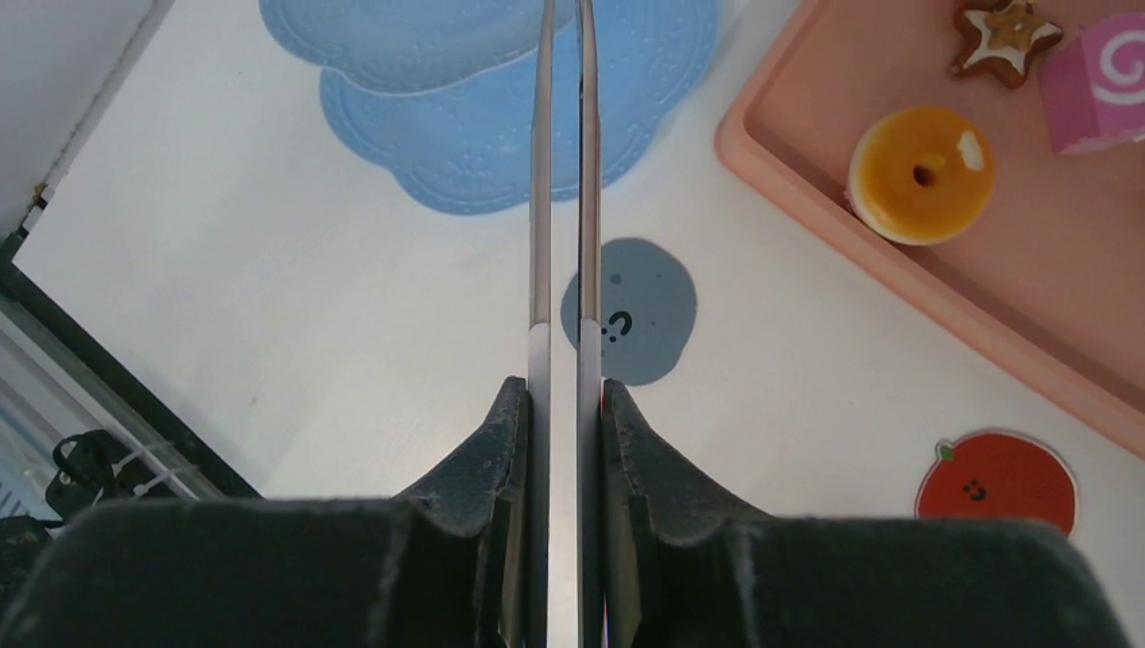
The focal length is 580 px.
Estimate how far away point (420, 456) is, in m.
0.391
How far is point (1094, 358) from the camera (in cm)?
30.7
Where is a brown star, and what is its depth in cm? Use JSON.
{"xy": [1007, 34], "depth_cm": 30.0}
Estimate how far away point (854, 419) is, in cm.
34.3
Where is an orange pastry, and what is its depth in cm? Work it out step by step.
Position in the image: (920, 181)
Edges: (889, 239), (953, 112)
Apparent size = √((953 − 889)² + (239 − 112)²) = 142 px
Actual size ≈ 6.9 cm
Depth = focal length × actual size / apparent size = 580 × 6.9 / 142 = 28.2 cm
